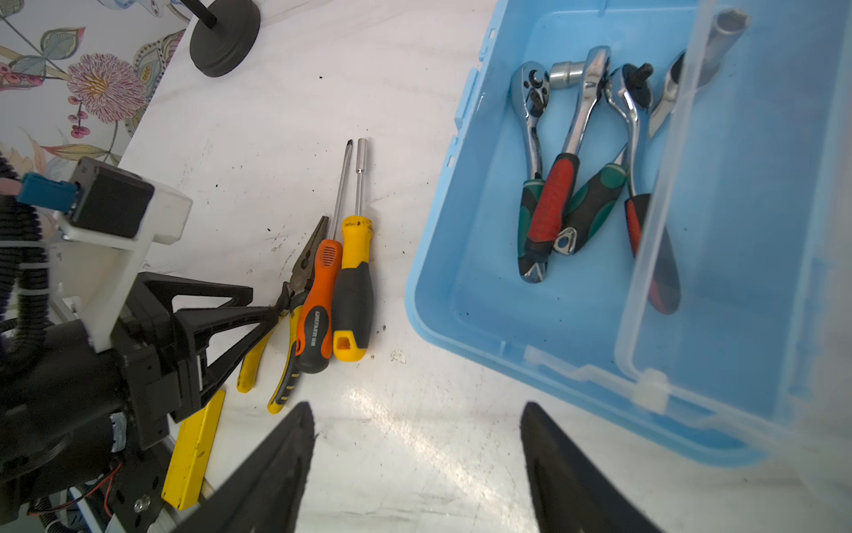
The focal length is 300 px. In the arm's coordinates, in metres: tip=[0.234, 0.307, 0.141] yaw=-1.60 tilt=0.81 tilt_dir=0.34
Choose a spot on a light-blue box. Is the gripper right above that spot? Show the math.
Light-blue box: at (443, 258)
Going straight down, the gripper lands at: (476, 378)
Error right in the image ≈ -0.010 m
Error up in the image ≈ 0.071 m
Image right, in the arm's axes = (cos(yaw), sin(yaw)) = (cos(-1.60), sin(-1.60)) = (-0.029, -1.000)
Image up, in the arm's axes = (-sin(yaw), cos(yaw)) = (1.000, -0.029)
Move = error right × image right + error up × image up = -0.010 × (-0.029, -1.000) + 0.071 × (1.000, -0.029) = (0.071, 0.008) m
Goal = tip + move = (0.234, 0.307) + (0.071, 0.008) = (0.305, 0.315) m
Length of the move = √(0.071² + 0.008²) = 0.071 m
Lined up (within 0.02 m)? 0.071 ≥ 0.02, so no
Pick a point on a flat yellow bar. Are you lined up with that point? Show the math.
Flat yellow bar: at (193, 456)
Going straight down, the gripper lands at: (476, 378)
Error right in the image ≈ -0.252 m
Error up in the image ≈ -0.069 m
Image right, in the arm's axes = (cos(yaw), sin(yaw)) = (cos(-1.60), sin(-1.60)) = (-0.029, -1.000)
Image up, in the arm's axes = (-sin(yaw), cos(yaw)) = (1.000, -0.029)
Move = error right × image right + error up × image up = -0.252 × (-0.029, -1.000) + (-0.069) × (1.000, -0.029) = (-0.062, 0.254) m
Goal = tip + move = (0.234, 0.307) + (-0.062, 0.254) = (0.172, 0.561) m
Length of the move = √((-0.062)² + 0.254²) = 0.261 m
Lined up (within 0.02 m)? 0.261 ≥ 0.02, so no
